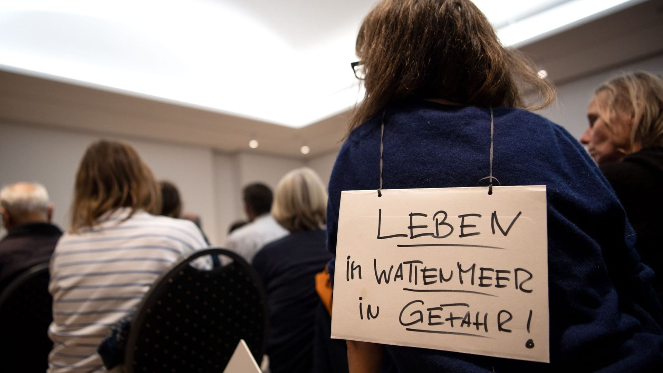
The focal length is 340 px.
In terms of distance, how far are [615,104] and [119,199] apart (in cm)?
148

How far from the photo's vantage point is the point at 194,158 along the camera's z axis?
15.3 feet

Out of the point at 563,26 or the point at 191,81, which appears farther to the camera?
the point at 191,81

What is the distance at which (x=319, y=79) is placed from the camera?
351 cm

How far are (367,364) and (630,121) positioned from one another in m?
0.96

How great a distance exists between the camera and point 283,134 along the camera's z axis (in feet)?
14.2

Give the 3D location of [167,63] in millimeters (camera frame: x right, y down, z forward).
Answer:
(-1445, -1080, 2961)

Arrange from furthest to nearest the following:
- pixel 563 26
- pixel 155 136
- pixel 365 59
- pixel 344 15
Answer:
pixel 155 136, pixel 344 15, pixel 563 26, pixel 365 59

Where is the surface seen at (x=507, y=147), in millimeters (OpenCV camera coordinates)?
(213, -47, 409)

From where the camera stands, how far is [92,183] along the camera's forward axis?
3.47 ft

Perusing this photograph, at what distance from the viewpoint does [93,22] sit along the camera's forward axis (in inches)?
100

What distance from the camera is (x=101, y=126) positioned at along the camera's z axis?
11.8 feet

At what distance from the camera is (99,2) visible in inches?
95.9

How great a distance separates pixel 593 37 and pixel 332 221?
284cm

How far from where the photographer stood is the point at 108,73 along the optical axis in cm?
282

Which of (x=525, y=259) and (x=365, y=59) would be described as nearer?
(x=525, y=259)

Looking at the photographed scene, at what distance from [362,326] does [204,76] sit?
331 cm

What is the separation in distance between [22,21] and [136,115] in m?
1.08

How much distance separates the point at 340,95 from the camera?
11.6 ft

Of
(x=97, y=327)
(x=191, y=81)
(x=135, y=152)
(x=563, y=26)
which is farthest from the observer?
(x=191, y=81)

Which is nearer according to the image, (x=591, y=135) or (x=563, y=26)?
(x=591, y=135)

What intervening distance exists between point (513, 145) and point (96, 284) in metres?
1.01

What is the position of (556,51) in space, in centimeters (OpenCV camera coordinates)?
(170, -102, 255)
